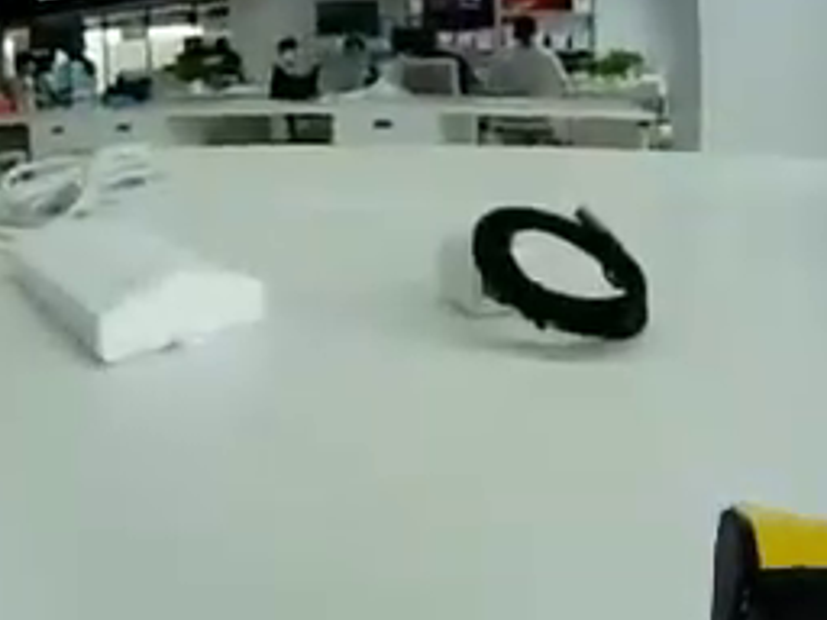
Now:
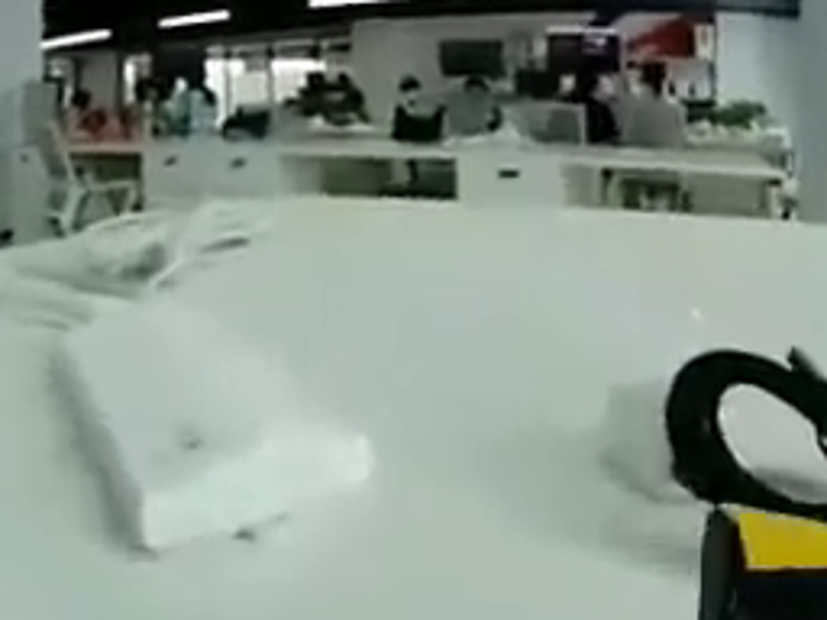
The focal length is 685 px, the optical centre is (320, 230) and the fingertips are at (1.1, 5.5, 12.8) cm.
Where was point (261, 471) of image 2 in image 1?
[186, 300]
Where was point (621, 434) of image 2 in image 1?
[451, 277]
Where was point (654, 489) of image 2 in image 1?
[474, 308]
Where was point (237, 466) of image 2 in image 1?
[169, 296]
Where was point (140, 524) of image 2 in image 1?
[97, 339]
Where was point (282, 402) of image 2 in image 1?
[196, 264]
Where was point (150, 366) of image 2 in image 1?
[88, 254]
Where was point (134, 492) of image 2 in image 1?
[90, 319]
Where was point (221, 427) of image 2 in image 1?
[153, 275]
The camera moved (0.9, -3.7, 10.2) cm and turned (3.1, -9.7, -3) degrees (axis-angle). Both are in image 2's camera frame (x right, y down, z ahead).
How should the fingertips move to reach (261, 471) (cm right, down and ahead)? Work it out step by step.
In image 1: (186, 300)
Lens distortion: too large to triangulate
Depth ≈ 23.7 cm
Right of the camera ≈ -2.1 cm
Down from the camera ≈ 8.8 cm
From the fingertips = (right, down, depth) - fingertips = (-2.1, 8.8, 23.7) - (1.1, 5.5, 12.8) = (-3.2, 3.3, 10.9) cm
Would closing now pinch that exact spot? no
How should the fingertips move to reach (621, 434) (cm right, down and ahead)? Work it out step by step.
In image 1: (451, 277)
Lens distortion: too large to triangulate
Depth ≈ 25.5 cm
Right of the camera ≈ 12.5 cm
Down from the camera ≈ 8.5 cm
From the fingertips = (right, down, depth) - fingertips = (12.5, 8.5, 25.5) - (1.1, 5.5, 12.8) = (11.4, 3.0, 12.7) cm
Would closing now pinch that exact spot? no
